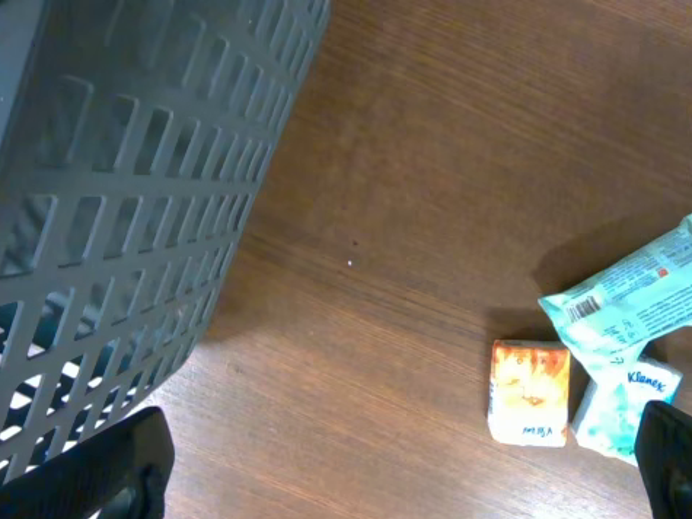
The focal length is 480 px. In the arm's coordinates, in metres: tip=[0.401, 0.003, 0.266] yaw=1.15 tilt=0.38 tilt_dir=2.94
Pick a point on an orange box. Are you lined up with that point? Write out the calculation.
Orange box: at (531, 365)
Spot straight below the gripper: (438, 278)
Offset right in the image ≈ 0.069 m
Offset up in the image ≈ -0.059 m
Image right, in the arm's axes = (cos(yaw), sin(yaw)) = (cos(1.15), sin(1.15)) = (0.408, 0.913)
Image up, in the arm's axes = (-sin(yaw), cos(yaw)) = (-0.913, 0.408)
Move = offset right × image right + offset up × image up = 0.069 × (0.408, 0.913) + (-0.059) × (-0.913, 0.408) = (0.082, 0.039) m
New position = tip + move = (0.401, 0.003) + (0.082, 0.039) = (0.483, 0.042) m
Distance to move = √(0.082² + 0.039²) = 0.091 m
Lined up (within 0.02 m)? 0.091 ≥ 0.02, so no
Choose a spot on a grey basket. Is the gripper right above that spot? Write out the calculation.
Grey basket: at (117, 99)
Spot straight below the gripper: (438, 278)
Offset right in the image ≈ -0.109 m
Offset up in the image ≈ 0.084 m
Image right, in the arm's axes = (cos(yaw), sin(yaw)) = (cos(1.15), sin(1.15)) = (0.408, 0.913)
Image up, in the arm's axes = (-sin(yaw), cos(yaw)) = (-0.913, 0.408)
Move = offset right × image right + offset up × image up = -0.109 × (0.408, 0.913) + 0.084 × (-0.913, 0.408) = (-0.121, -0.065) m
New position = tip + move = (0.401, 0.003) + (-0.121, -0.065) = (0.280, -0.062) m
Distance to move = √((-0.121)² + (-0.065)²) = 0.137 m
Lined up (within 0.02 m)? 0.137 ≥ 0.02, so no
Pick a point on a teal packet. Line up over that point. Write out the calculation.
Teal packet: at (666, 290)
Spot straight below the gripper: (438, 278)
Offset right in the image ≈ 0.156 m
Offset up in the image ≈ -0.001 m
Image right, in the arm's axes = (cos(yaw), sin(yaw)) = (cos(1.15), sin(1.15)) = (0.408, 0.913)
Image up, in the arm's axes = (-sin(yaw), cos(yaw)) = (-0.913, 0.408)
Move = offset right × image right + offset up × image up = 0.156 × (0.408, 0.913) + (-0.001) × (-0.913, 0.408) = (0.065, 0.142) m
New position = tip + move = (0.401, 0.003) + (0.065, 0.142) = (0.466, 0.145) m
Distance to move = √(0.065² + 0.142²) = 0.156 m
Already lined up (within 0.02 m)? 0.156 ≥ 0.02, so no
